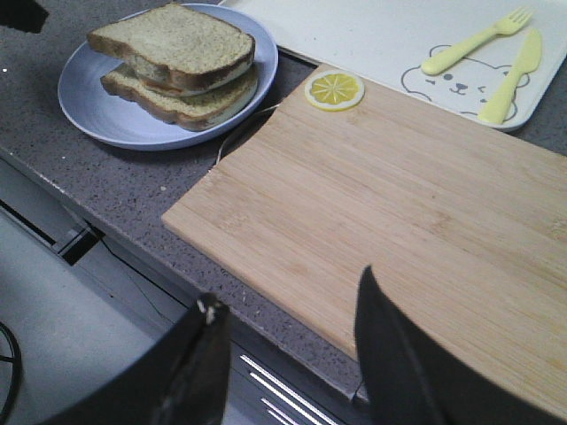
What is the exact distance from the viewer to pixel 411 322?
0.093 m

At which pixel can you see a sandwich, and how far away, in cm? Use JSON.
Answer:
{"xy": [178, 62], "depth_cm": 39.1}

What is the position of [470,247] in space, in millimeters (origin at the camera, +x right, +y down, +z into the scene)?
(139, 33, 321)

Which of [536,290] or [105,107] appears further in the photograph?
[105,107]

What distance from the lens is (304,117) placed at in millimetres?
410

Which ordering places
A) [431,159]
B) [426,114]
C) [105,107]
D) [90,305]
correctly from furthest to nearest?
[90,305] > [105,107] > [426,114] > [431,159]

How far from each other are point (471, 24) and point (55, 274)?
1.226 metres

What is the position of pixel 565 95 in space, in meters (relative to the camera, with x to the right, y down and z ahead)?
(0.278, -0.104, 0.429)

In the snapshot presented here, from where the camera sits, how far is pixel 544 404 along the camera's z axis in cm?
25.8

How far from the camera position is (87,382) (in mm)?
1081

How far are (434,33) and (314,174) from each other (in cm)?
25.4

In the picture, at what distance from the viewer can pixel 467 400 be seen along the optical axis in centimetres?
6.5

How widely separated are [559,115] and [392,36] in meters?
0.192

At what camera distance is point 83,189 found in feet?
1.293

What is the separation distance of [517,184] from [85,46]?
44.5 cm

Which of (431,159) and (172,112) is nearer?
(431,159)

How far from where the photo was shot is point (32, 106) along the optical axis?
1.519 feet

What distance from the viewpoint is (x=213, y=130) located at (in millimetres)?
387
